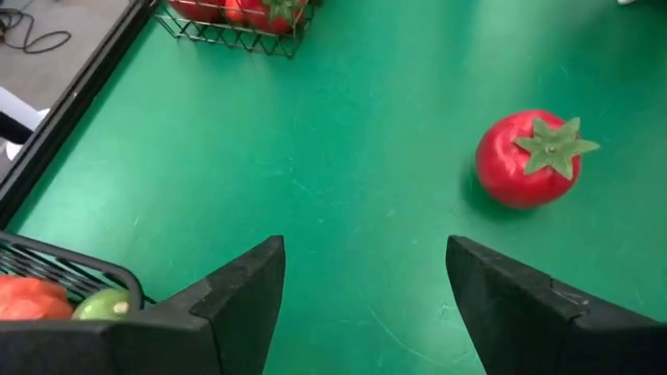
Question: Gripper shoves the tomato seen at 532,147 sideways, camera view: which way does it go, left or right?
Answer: right

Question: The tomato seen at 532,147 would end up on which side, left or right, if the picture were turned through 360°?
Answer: right

